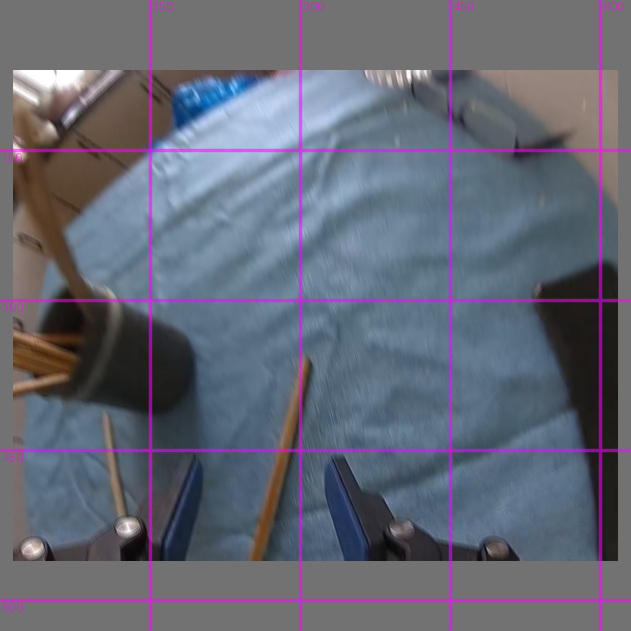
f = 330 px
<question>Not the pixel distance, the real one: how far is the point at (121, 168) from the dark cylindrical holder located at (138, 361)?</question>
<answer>approximately 145.1 cm</answer>
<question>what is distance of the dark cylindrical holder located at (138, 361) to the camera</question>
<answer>approximately 18.7 cm</answer>
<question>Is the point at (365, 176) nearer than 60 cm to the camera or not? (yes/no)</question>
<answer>yes</answer>
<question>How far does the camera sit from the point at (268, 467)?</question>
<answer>approximately 18.6 cm</answer>
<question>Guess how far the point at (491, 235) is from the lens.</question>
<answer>approximately 19.4 cm</answer>
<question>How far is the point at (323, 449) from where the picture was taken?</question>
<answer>approximately 18.0 cm</answer>
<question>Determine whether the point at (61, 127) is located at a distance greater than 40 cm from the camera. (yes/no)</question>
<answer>yes</answer>
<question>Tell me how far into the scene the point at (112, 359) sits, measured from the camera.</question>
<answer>approximately 16.7 cm</answer>
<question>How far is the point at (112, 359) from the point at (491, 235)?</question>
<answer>approximately 24.9 cm</answer>
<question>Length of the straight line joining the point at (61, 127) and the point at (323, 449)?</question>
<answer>approximately 169.4 cm</answer>
